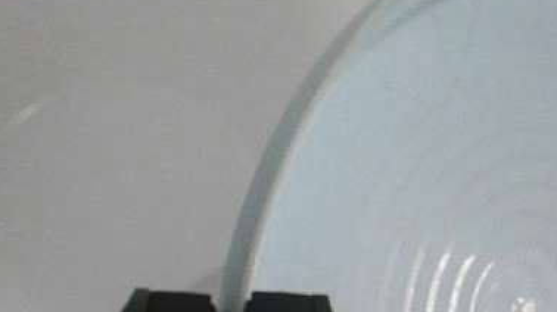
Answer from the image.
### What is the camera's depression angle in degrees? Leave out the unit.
58

